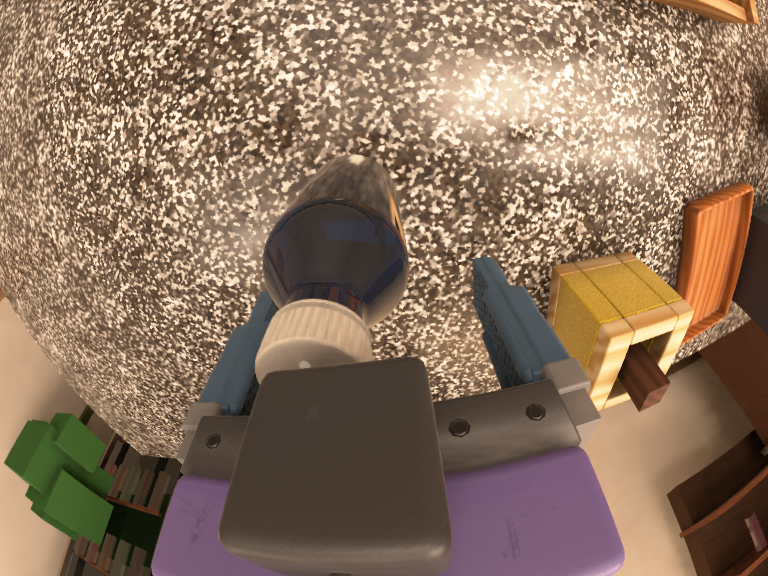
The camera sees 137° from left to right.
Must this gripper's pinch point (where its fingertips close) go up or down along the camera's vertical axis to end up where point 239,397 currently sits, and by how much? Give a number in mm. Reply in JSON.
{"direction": "down", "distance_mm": 32}

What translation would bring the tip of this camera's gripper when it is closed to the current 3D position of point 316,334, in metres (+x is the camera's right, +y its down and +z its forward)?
(-0.014, 0.007, -0.079)

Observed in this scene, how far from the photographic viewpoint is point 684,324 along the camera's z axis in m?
0.18

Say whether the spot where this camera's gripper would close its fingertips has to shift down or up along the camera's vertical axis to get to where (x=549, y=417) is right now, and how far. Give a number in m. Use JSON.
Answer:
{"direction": "down", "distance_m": 0.024}

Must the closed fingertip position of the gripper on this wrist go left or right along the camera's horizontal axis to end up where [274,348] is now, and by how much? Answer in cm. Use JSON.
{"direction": "left", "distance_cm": 2.5}

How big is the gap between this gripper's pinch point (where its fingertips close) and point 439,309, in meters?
0.15

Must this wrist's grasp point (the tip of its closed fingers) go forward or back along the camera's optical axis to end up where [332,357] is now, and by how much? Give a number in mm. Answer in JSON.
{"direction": "back", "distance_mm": 78}

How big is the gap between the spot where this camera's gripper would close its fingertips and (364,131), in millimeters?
128

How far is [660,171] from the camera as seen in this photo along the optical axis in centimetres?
21.6

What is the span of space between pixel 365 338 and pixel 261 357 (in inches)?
1.19

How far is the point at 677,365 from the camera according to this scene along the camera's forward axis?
5.485 feet

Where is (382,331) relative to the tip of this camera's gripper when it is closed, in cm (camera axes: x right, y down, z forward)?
(0.1, 3.8, 15.2)

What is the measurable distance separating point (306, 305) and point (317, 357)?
0.057 ft

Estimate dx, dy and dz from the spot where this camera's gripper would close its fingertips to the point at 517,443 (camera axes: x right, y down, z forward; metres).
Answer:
(0.031, 0.028, -0.101)

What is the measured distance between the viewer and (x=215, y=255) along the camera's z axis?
0.856 ft

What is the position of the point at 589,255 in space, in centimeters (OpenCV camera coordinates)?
(20.1, -3.2, 26.8)

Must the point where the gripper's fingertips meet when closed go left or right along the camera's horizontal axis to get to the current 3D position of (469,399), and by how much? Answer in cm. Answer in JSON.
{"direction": "right", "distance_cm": 2.3}

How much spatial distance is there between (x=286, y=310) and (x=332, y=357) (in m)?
0.02

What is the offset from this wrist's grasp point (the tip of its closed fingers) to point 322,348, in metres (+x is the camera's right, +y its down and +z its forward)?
(-0.013, 0.011, -0.079)

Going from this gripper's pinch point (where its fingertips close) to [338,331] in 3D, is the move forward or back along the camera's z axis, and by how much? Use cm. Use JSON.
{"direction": "back", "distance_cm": 7.5}
